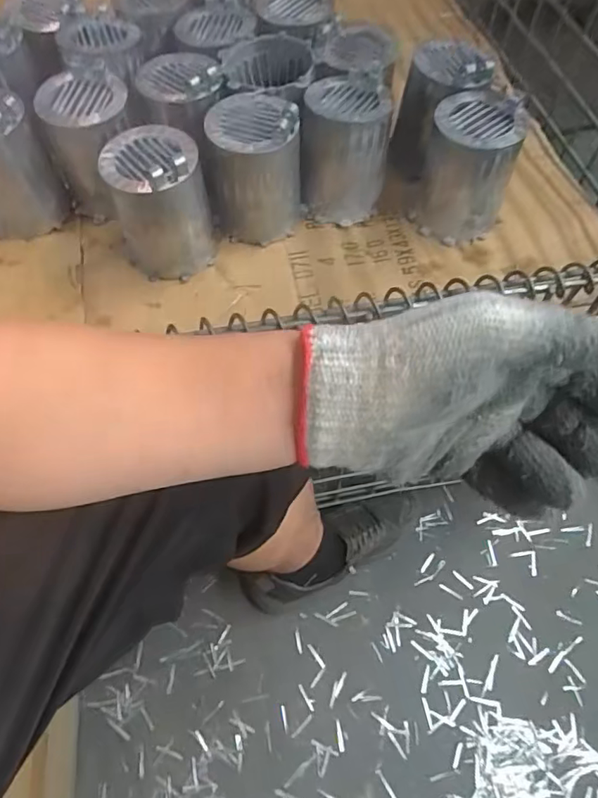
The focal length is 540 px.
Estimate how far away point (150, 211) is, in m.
0.480
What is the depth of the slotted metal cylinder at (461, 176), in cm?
53.6
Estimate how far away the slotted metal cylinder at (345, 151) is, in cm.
56.2
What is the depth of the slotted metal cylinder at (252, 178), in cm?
53.8
